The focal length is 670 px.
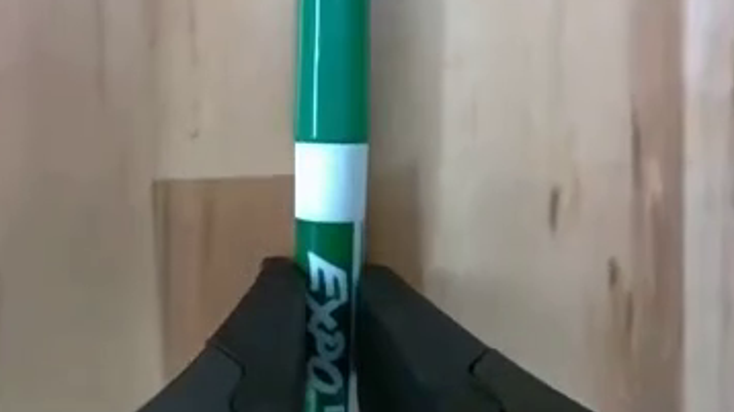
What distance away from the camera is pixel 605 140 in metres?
0.089

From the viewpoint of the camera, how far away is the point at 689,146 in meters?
0.091

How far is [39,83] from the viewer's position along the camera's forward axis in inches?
2.95

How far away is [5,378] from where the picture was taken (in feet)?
0.260

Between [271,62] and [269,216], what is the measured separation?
1.9cm

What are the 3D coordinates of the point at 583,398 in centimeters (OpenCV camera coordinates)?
(2.8, 2.6, 9.4)

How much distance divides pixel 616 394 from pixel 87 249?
0.236 ft

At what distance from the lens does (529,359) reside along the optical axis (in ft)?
0.301

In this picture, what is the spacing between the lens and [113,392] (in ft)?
0.270

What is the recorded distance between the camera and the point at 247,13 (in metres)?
0.079

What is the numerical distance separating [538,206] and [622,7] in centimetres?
2.7

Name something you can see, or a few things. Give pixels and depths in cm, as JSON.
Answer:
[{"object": "thin green dry-erase marker", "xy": [333, 54], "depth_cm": 8.0}]

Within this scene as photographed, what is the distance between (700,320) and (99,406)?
0.262 ft

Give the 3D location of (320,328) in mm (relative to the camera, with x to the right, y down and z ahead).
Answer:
(-6, 16, 85)

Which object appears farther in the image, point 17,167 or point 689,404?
point 689,404

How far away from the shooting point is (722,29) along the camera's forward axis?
9.0 cm

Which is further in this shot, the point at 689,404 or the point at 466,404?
the point at 689,404

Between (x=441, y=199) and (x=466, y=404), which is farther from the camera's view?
(x=441, y=199)
